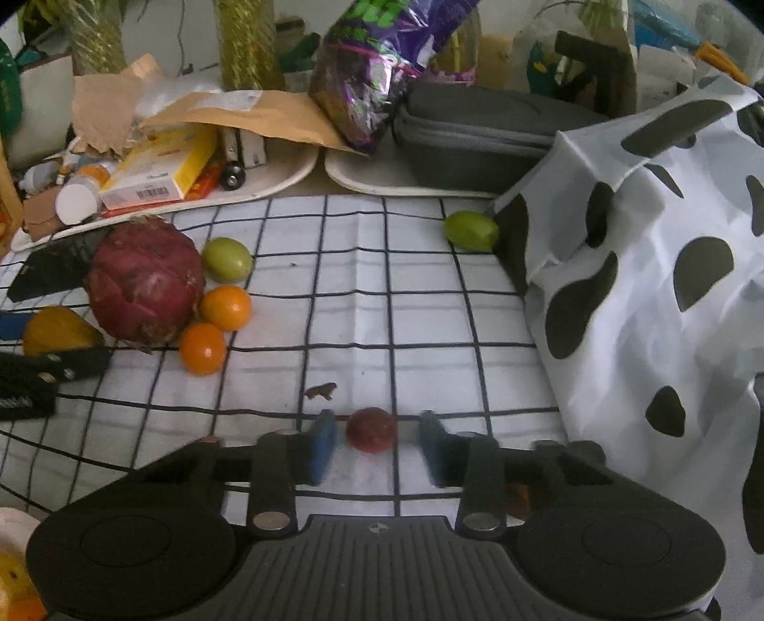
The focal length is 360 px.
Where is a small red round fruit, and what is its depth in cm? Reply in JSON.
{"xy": [371, 428], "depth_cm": 15.4}
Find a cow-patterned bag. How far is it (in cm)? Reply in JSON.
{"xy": [658, 296], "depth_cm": 14.4}
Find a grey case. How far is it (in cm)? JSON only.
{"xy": [477, 139], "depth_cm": 21.6}
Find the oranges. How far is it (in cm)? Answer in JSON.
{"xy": [225, 307], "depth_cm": 18.8}
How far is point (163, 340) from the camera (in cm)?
18.0
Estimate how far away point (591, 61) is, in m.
0.247
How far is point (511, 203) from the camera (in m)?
0.232
